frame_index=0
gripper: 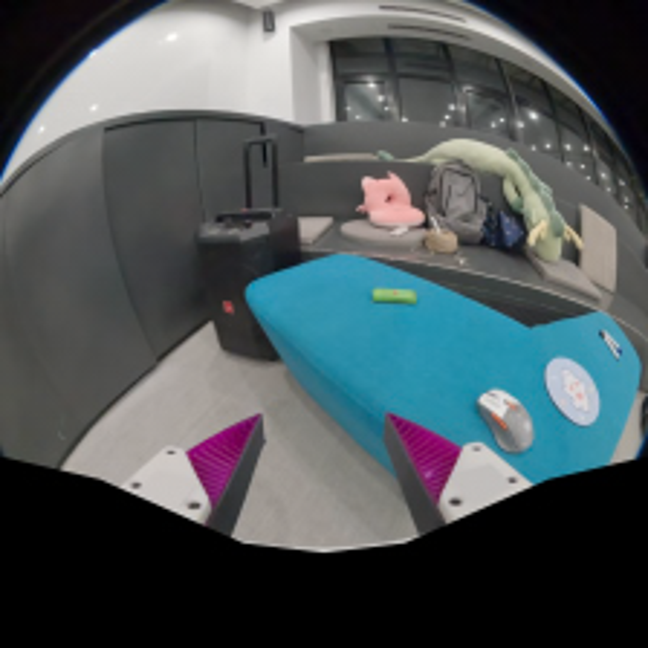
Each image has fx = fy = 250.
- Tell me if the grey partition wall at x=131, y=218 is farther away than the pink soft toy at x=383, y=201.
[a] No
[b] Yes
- a
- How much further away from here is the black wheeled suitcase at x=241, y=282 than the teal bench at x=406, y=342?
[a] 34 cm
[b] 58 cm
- a
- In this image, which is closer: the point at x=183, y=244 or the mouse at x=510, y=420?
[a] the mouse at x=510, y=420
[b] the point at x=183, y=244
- a
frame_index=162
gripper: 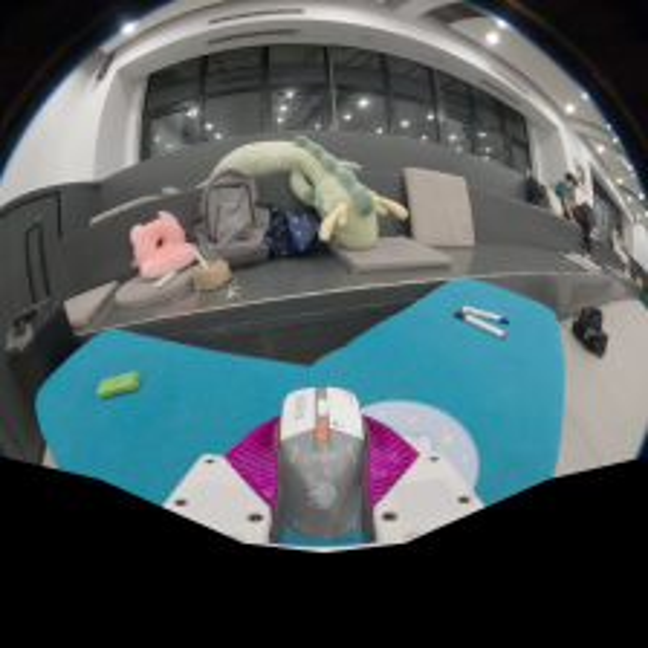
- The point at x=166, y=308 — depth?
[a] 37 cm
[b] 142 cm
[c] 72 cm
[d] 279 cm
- c
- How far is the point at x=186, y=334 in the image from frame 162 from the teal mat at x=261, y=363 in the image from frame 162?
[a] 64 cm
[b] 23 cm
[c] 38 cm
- c
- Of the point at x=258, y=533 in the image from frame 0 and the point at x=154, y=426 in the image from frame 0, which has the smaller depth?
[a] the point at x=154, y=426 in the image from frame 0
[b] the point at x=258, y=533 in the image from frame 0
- b
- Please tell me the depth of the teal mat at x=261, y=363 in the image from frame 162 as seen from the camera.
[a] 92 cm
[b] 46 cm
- b
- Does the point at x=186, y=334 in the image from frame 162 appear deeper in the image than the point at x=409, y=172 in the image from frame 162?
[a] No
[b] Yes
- a
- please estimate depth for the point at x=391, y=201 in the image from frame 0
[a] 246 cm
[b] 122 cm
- b
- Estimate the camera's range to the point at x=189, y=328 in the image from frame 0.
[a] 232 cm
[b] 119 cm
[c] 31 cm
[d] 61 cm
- b
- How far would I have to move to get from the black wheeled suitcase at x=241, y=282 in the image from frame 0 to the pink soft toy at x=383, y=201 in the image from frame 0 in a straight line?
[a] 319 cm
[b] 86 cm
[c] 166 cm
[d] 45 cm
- b
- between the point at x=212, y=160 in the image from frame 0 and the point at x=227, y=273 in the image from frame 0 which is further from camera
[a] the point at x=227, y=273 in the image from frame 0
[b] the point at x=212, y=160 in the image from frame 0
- b
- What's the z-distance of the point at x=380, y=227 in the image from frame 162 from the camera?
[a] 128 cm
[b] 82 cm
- a
